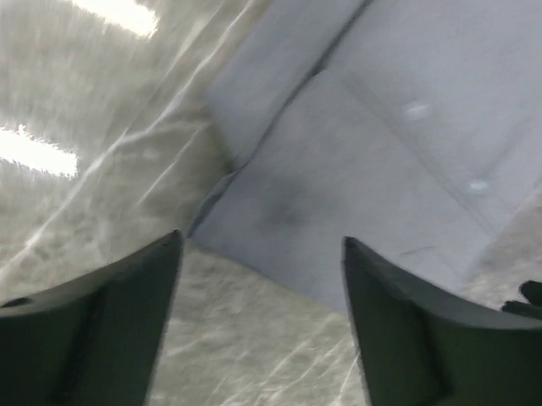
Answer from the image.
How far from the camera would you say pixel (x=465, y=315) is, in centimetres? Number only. 6.8
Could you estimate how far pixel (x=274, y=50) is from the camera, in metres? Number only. 0.178
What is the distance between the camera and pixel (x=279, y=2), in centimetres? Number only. 17.4
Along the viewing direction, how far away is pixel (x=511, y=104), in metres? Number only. 0.238
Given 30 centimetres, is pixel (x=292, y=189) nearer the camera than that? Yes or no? Yes
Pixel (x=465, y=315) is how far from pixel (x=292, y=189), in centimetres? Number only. 14.5
